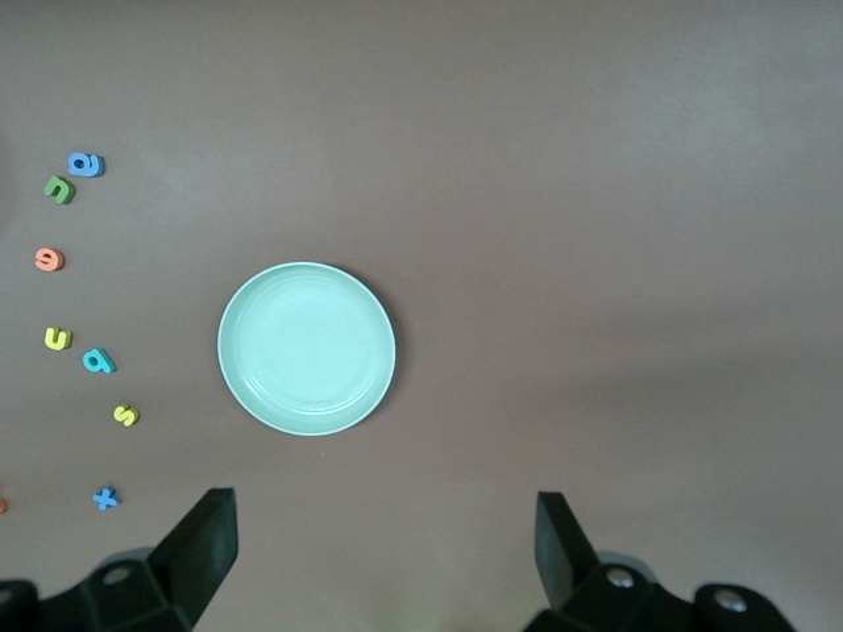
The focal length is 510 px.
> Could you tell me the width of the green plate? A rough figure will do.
approx. 20 centimetres
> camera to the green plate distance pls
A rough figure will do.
approx. 58 centimetres
